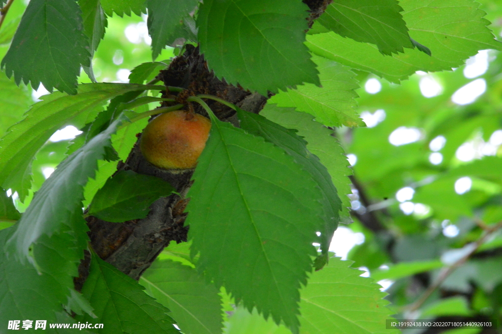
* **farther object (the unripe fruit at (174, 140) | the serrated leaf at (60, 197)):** the unripe fruit
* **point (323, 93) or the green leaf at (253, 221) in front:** the green leaf at (253, 221)
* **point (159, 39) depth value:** 30.4 centimeters
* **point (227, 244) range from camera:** 30.4 centimeters
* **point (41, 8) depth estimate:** 33.2 centimeters
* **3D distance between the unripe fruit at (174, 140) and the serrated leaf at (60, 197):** 6.7 centimeters
